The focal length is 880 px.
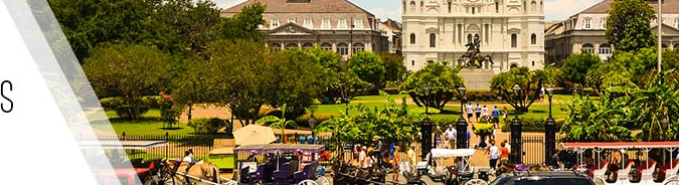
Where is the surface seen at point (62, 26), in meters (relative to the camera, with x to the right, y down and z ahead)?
(-16.69, -4.00, 54.37)

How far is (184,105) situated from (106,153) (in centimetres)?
1890

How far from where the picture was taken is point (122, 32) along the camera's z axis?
203 ft

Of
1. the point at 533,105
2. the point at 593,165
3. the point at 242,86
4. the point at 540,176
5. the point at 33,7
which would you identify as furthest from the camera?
the point at 533,105

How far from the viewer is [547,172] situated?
64.9 feet

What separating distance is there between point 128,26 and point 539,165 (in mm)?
42413

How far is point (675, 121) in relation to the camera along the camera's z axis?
26380 millimetres

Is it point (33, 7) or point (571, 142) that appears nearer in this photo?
point (571, 142)

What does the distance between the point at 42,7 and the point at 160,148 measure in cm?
1886

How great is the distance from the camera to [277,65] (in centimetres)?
4200

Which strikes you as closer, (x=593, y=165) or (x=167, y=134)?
(x=593, y=165)

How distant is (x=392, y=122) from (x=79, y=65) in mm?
26991

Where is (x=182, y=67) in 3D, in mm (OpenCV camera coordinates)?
(-9895, -1568, 56487)

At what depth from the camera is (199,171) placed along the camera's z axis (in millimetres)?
23172

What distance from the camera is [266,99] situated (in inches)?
1628

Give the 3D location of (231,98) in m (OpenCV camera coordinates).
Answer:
(-4.97, 0.25, 41.35)

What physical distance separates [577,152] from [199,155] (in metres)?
13.8

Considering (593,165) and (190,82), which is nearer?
(593,165)

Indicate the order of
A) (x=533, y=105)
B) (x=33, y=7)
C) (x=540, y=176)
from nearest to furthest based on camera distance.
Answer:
1. (x=540, y=176)
2. (x=33, y=7)
3. (x=533, y=105)

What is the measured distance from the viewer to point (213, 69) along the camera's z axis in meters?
42.3

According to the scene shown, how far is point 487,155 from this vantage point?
31.8m

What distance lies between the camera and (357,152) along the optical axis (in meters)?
28.2

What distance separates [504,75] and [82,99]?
27059 millimetres
